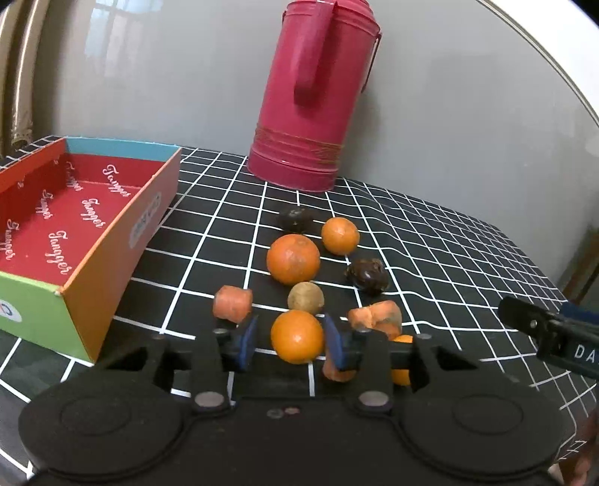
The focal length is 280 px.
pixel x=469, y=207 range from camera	0.581 m
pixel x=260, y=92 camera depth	0.451 m
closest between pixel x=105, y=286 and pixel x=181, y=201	Pixel x=105, y=286
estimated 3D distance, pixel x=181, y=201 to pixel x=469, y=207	0.630 m
